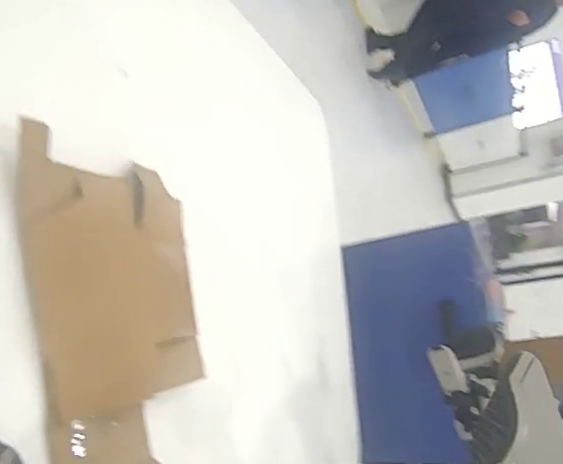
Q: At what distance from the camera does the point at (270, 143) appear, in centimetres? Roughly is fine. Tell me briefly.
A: Looking through the camera, the point at (270, 143) is about 63cm away.
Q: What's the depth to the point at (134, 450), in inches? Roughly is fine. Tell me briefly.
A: In this image, the depth of the point at (134, 450) is roughly 12in.
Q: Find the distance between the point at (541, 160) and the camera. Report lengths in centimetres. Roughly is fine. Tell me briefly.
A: In camera coordinates, the point at (541, 160) has a depth of 645cm.
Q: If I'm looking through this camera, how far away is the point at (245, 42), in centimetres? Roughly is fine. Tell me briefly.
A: The distance between the lens and the point at (245, 42) is 62cm.
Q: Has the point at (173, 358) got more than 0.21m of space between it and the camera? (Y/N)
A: Y
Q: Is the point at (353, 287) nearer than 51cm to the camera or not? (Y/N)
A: N
